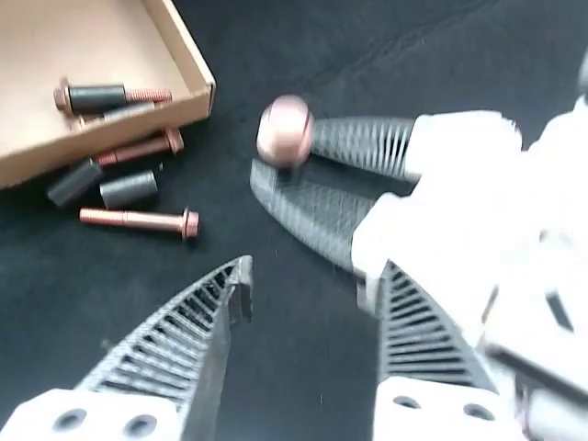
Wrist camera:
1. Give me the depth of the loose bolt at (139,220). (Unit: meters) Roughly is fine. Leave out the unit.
0.30
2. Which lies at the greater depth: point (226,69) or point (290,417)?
point (226,69)
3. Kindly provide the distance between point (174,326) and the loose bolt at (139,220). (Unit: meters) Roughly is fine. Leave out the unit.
0.22
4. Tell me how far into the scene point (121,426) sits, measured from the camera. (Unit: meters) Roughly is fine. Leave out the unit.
0.07
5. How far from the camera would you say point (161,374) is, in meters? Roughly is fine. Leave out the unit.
0.09
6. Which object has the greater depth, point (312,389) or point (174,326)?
point (312,389)
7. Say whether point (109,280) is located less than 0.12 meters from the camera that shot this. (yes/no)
No
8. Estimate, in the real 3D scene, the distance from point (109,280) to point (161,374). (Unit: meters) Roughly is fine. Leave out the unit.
0.22
